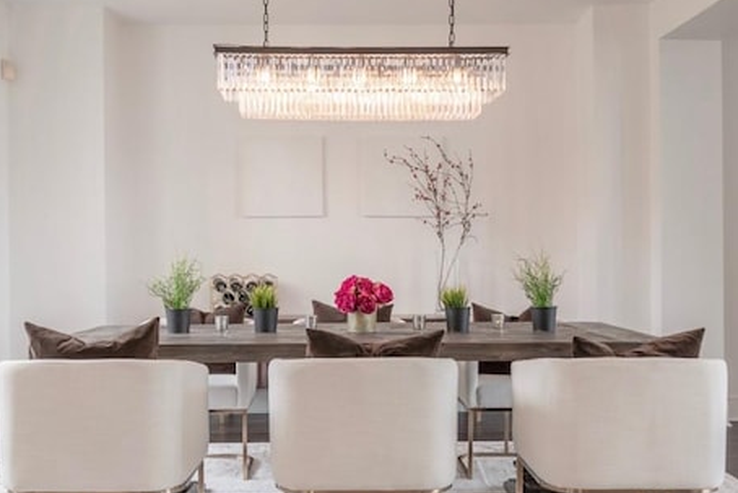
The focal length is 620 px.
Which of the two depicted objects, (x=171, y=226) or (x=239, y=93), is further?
(x=171, y=226)

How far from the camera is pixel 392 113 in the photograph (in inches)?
135

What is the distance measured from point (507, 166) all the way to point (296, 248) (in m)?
1.75

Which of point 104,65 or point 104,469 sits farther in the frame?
point 104,65

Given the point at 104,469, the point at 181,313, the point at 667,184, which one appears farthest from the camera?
the point at 667,184

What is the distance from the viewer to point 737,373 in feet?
14.6

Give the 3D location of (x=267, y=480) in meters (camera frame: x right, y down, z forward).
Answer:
(-0.51, 1.19, 3.10)

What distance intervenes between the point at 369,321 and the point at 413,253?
2037 mm

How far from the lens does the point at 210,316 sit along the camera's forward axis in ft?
11.8

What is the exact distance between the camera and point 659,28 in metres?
4.35

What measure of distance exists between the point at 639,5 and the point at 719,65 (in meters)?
0.69

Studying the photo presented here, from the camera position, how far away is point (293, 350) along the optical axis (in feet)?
8.16

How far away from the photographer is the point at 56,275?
4.29 m

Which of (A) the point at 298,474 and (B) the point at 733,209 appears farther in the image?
(B) the point at 733,209

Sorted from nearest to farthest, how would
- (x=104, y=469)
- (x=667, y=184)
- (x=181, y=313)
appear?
(x=104, y=469) < (x=181, y=313) < (x=667, y=184)

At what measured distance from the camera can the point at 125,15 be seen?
4495mm

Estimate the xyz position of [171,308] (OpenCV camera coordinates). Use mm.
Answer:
(-911, 285, 2828)

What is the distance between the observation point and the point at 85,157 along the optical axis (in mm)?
4326

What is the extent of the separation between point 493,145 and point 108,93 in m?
2.87

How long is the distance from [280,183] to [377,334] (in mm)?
2287

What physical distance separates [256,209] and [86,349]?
2668 millimetres

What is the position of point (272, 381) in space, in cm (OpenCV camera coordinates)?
(-32, 44, 201)

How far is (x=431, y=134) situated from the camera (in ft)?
15.8
